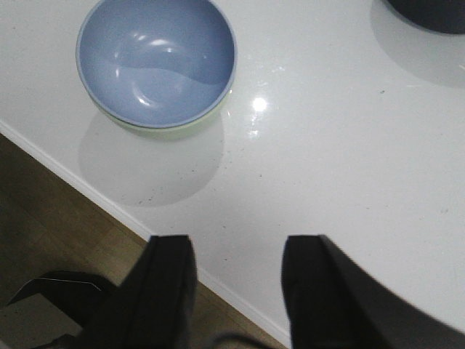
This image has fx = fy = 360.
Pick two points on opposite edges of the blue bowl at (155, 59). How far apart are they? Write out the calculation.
True size ~ 13.2 cm
Edge pixels: (77, 64), (235, 64)
Apparent size = 235 - 77 = 158 px
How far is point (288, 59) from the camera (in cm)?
40.6
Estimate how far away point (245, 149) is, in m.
0.36
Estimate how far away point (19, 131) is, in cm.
35.5
